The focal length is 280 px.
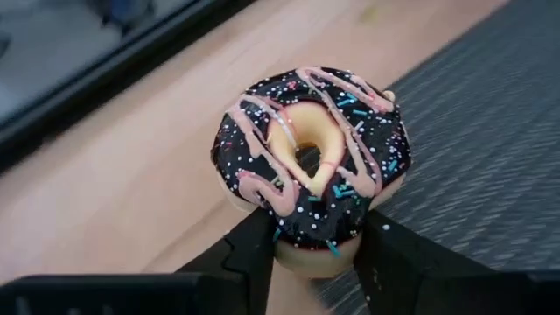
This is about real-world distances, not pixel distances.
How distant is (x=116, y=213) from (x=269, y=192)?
0.343ft

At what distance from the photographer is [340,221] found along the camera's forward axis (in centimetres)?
8.5

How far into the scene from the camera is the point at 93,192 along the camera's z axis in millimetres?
158

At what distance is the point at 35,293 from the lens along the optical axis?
0.035 metres

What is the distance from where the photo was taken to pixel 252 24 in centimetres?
20.8

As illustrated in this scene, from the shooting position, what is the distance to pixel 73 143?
177 mm

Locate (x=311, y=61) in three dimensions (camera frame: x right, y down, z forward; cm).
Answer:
(1.9, -6.4, 18.4)

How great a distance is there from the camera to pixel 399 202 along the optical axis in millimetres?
135

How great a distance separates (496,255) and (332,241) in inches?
3.36

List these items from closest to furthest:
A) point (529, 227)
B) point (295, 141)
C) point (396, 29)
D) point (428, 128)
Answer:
point (295, 141) → point (529, 227) → point (428, 128) → point (396, 29)

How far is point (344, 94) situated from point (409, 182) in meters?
0.064

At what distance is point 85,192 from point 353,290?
0.151 meters

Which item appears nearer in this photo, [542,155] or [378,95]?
[378,95]

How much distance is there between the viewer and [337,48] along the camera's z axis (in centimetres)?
18.7

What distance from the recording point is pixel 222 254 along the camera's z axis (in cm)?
6.6

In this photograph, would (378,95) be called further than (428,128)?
No

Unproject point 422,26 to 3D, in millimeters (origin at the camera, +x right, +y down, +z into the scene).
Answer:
(93, -89, 187)
